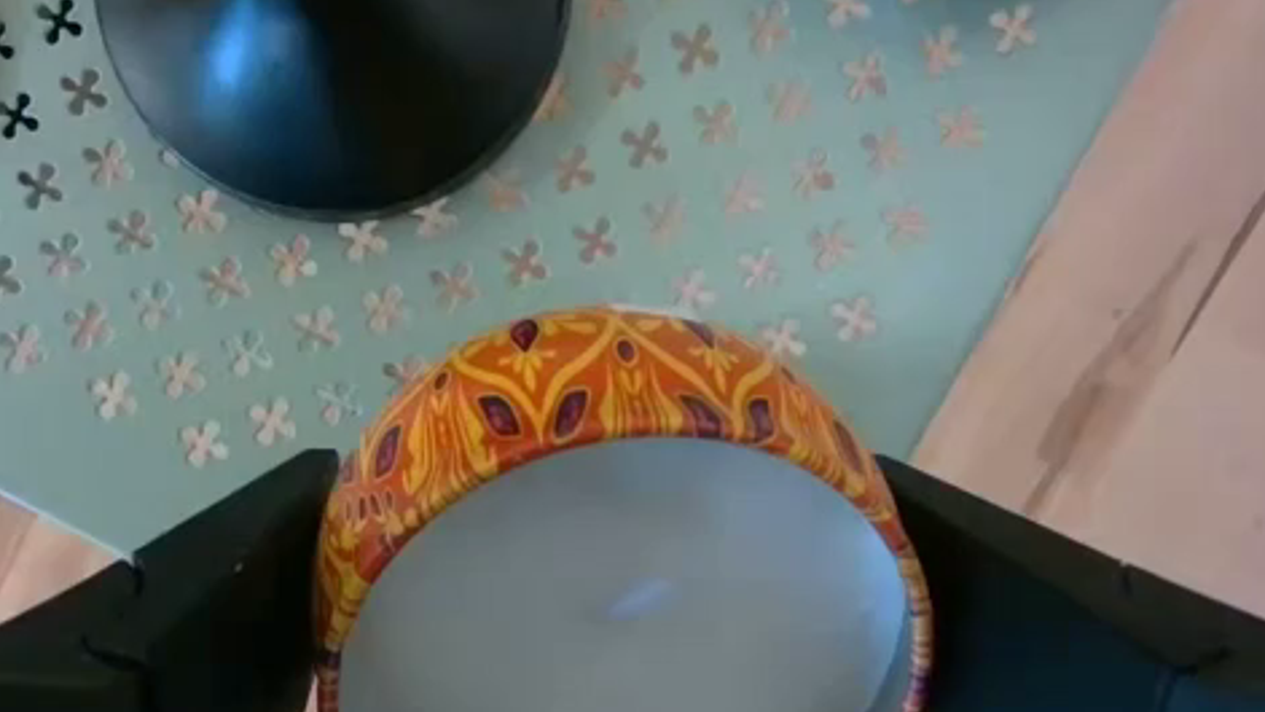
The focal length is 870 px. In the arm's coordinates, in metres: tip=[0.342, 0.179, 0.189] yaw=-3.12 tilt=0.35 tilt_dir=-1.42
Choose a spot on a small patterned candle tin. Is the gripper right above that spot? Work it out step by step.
Small patterned candle tin: pixel (627, 627)
Where the gripper would land: (598, 490)
Gap right in the image ≈ 0.002 m
Gap up in the image ≈ -0.009 m
Image right, in the arm's axes = (cos(yaw), sin(yaw)) = (cos(-3.12), sin(-3.12)) = (-1.000, -0.022)
Image up, in the arm's axes = (-sin(yaw), cos(yaw)) = (0.022, -1.000)
Move = gap right * image right + gap up * image up = 0.002 * (-1.000, -0.022) + (-0.009) * (0.022, -1.000) = (-0.002, 0.009) m
Target = tip + move = (0.342, 0.179) + (-0.002, 0.009) = (0.340, 0.188) m
Length of the move = sqrt((-0.002)^2 + 0.009^2) = 0.009 m
Lined up (within 0.02 m)? 0.009 < 0.02, so yes
